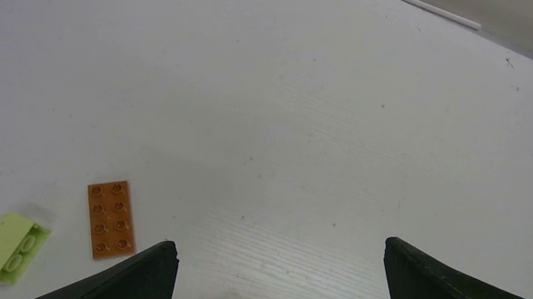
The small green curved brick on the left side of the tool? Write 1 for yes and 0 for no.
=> 1
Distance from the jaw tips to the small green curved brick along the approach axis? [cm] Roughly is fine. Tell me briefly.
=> 6 cm in the pointing direction.
